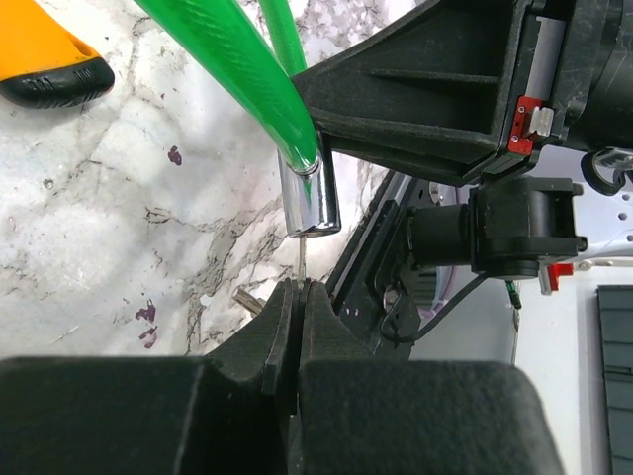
The z-distance from the camera to the spot at (596, 59) is 5.2 in.
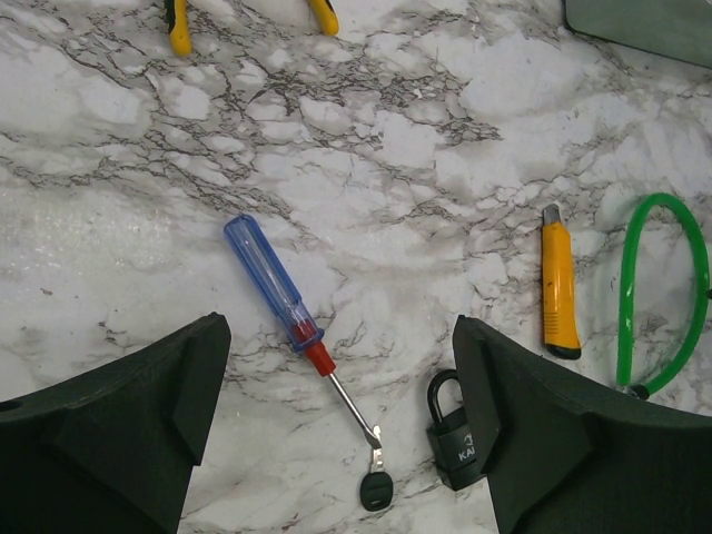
The z-distance from the camera to the spot at (473, 174) is 14.6 in.
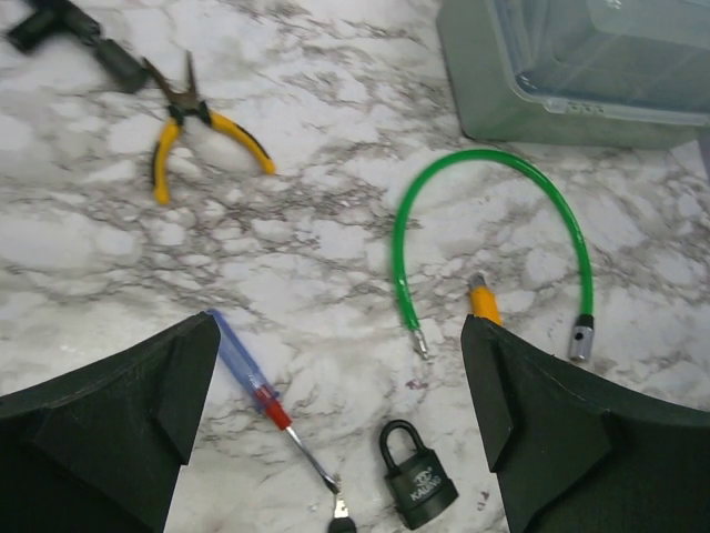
The z-distance from the camera to the spot at (311, 483) is 15.0 in.
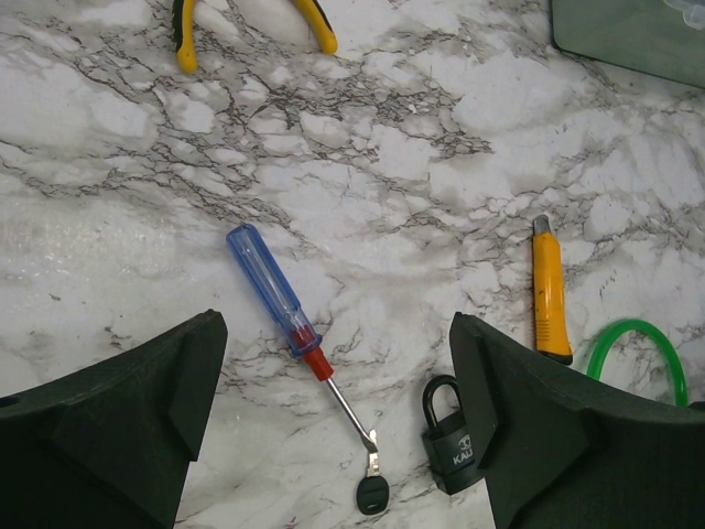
The z-distance from the camera to the spot at (614, 239) is 18.5 in.
